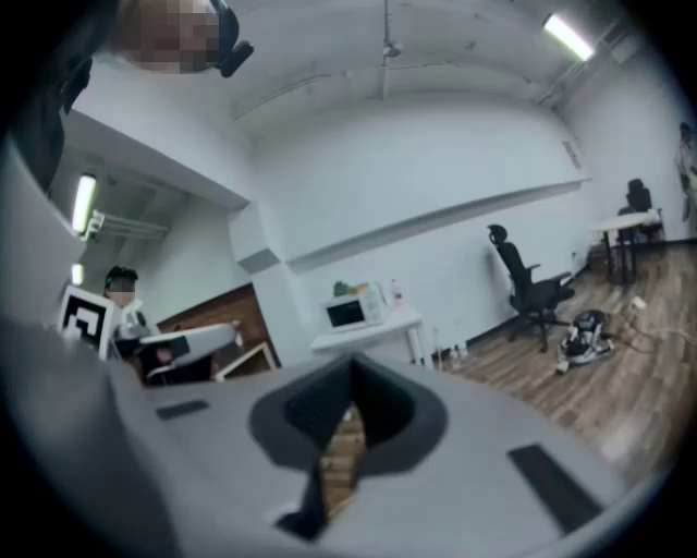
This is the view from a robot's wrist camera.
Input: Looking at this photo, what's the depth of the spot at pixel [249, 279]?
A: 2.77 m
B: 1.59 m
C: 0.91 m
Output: B: 1.59 m
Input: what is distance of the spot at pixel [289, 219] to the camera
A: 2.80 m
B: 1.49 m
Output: B: 1.49 m
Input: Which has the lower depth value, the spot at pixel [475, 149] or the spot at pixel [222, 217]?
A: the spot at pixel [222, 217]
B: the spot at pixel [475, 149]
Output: B: the spot at pixel [475, 149]
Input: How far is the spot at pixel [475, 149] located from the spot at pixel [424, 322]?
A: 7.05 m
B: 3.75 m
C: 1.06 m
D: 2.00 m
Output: D: 2.00 m
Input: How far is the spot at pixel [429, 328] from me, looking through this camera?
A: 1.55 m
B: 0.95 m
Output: A: 1.55 m
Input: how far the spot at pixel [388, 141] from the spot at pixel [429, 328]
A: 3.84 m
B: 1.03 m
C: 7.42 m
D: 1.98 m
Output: D: 1.98 m
